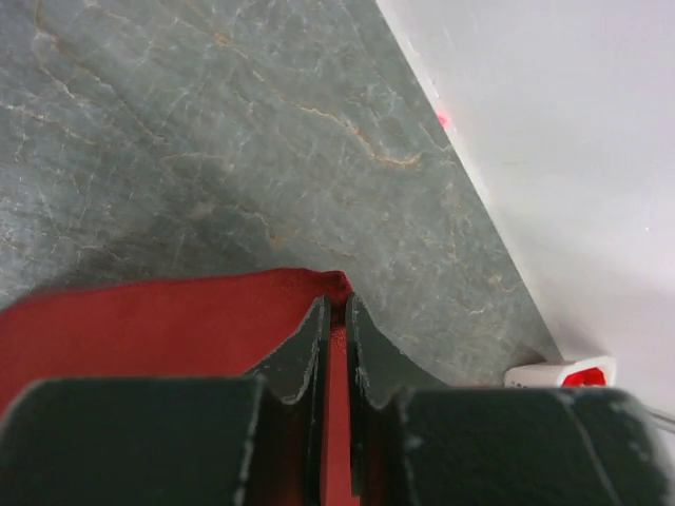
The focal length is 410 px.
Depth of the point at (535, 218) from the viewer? About 59.9 centimetres from the camera.
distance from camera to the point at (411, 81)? The depth is 49.1 centimetres.
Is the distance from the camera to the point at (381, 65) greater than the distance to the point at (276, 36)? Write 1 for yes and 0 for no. 1
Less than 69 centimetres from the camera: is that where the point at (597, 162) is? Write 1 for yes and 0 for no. 1
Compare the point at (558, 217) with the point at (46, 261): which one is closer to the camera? The point at (46, 261) is closest.
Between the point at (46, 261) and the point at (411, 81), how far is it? That's roughly 41.4 centimetres.
